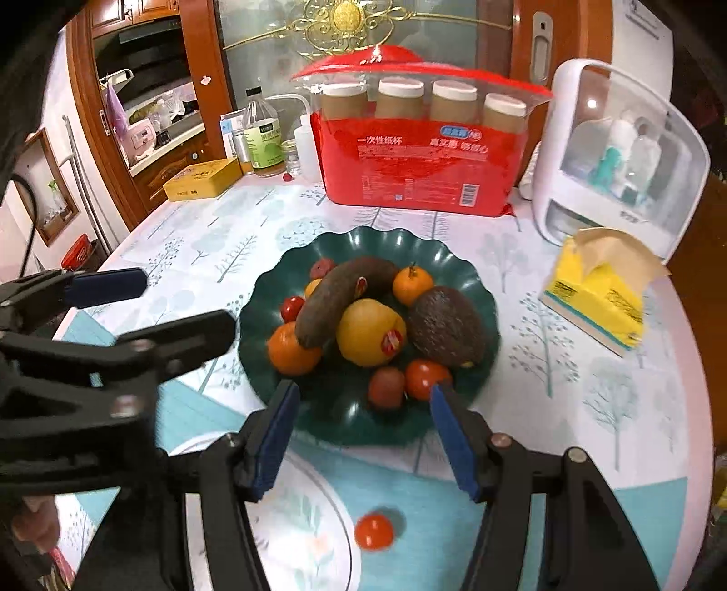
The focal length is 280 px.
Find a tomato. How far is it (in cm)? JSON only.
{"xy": [422, 374], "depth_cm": 20.1}
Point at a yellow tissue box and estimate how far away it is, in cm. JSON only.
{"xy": [205, 179], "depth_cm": 44.3}
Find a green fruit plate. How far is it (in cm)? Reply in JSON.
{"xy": [336, 413], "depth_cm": 20.7}
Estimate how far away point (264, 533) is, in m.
0.154
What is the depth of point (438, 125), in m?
0.266
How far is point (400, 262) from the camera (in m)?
0.304
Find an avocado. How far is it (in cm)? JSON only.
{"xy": [443, 323], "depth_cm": 20.1}
